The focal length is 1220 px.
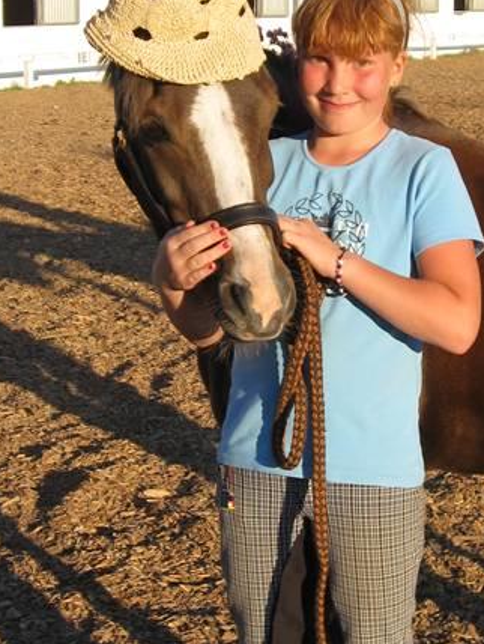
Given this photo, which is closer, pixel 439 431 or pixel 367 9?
pixel 367 9

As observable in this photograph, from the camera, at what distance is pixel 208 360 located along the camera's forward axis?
2.99 m

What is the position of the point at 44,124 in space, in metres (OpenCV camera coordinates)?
(-2.73, -2.74, 17.04)

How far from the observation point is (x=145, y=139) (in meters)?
2.36

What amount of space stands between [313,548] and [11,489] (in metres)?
2.98

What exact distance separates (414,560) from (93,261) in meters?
6.95

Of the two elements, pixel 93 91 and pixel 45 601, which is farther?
pixel 93 91

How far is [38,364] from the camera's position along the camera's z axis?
22.4 feet

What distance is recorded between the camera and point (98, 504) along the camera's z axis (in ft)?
16.4

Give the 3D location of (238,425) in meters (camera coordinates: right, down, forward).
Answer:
(-0.01, 0.21, 2.48)

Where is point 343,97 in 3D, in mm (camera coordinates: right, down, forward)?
(192, -426, 2290)

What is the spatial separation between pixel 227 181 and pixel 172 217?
0.68 feet

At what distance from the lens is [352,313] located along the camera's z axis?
7.72ft

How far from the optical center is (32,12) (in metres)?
24.5

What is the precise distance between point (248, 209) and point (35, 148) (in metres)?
13.0

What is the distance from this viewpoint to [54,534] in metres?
4.74

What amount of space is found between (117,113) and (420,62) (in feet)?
80.0

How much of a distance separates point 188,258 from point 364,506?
0.61 metres

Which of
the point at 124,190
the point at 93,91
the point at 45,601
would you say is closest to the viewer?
the point at 45,601

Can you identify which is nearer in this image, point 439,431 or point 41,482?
point 439,431

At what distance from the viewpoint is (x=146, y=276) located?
29.0 feet

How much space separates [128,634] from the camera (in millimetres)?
3988

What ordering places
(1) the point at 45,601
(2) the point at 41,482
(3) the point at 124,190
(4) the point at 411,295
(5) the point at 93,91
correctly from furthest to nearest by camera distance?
(5) the point at 93,91 → (3) the point at 124,190 → (2) the point at 41,482 → (1) the point at 45,601 → (4) the point at 411,295
